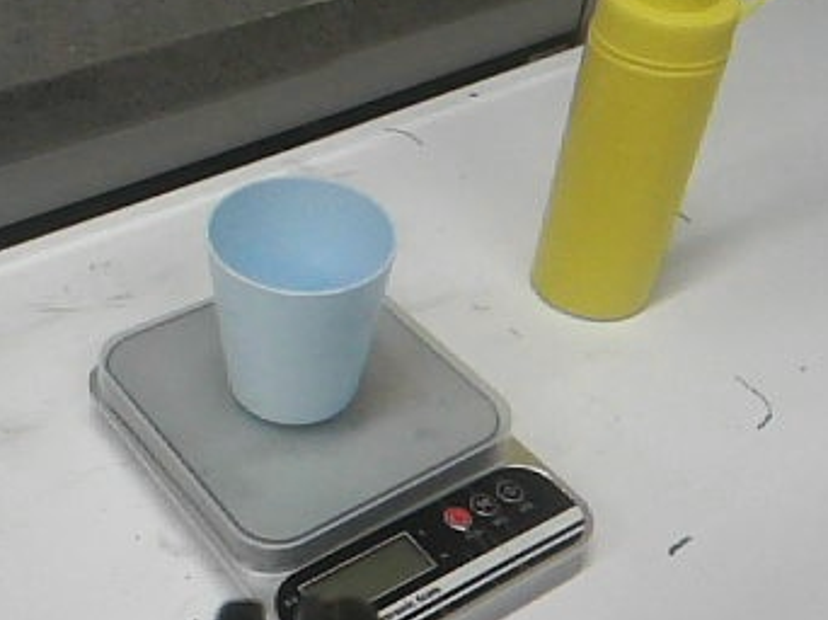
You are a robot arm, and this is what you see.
Seen from the camera, in which direction would pushing the cup sideways first bring it nearer to the bottle near (664,27): left or right?
=> right
If only the right half of the picture were kept, would the bottle near (664,27) be cropped out?
=> no
